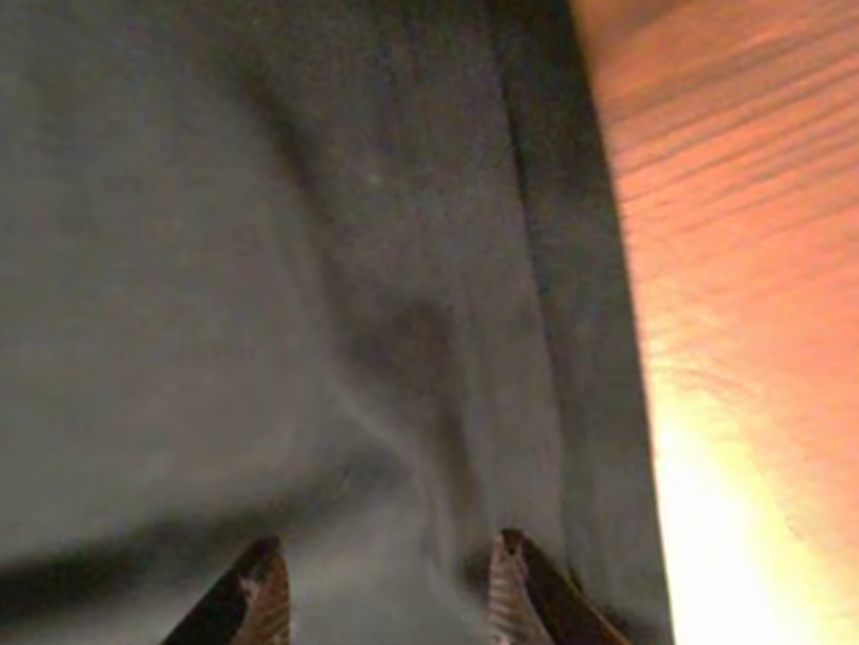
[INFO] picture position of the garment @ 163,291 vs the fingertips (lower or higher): higher
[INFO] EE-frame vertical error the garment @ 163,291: up 15 mm
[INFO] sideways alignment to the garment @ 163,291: left 50 mm
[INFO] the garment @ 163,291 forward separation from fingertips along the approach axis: 74 mm
